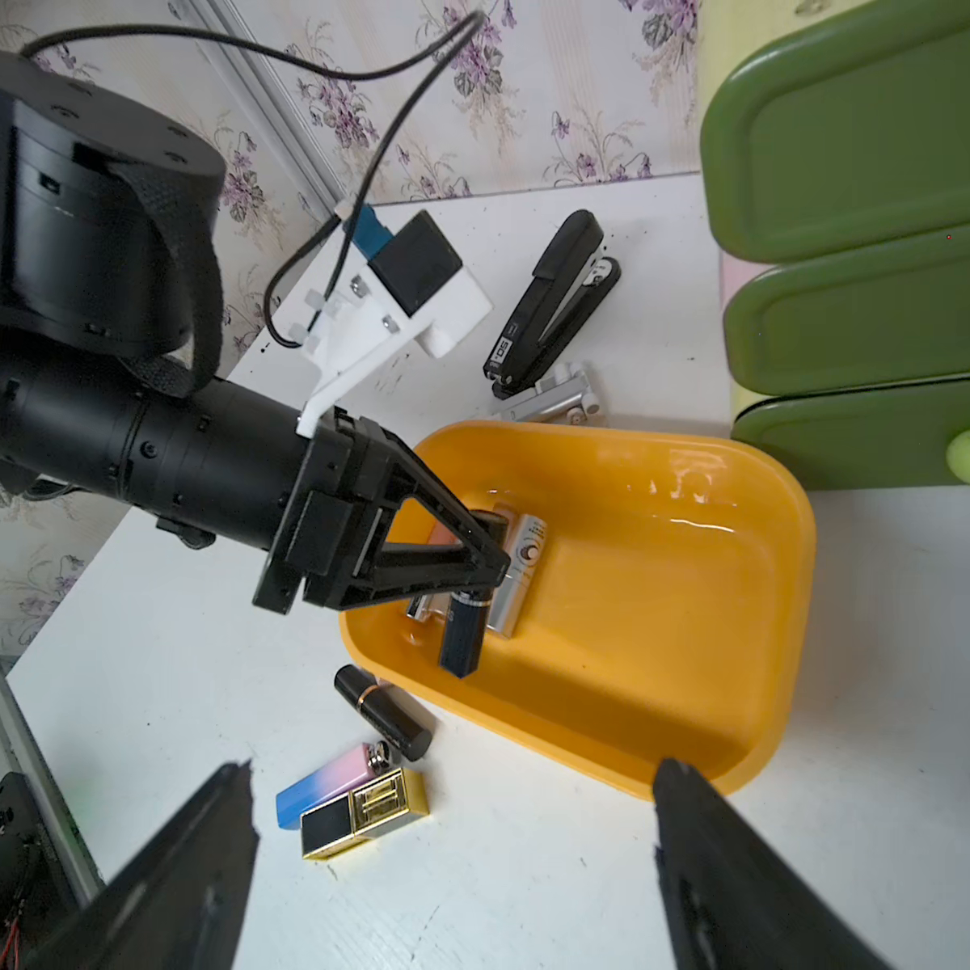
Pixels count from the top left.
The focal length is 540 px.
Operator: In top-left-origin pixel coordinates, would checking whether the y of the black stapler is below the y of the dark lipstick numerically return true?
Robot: yes
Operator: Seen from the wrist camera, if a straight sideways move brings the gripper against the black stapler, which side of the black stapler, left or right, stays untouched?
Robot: right
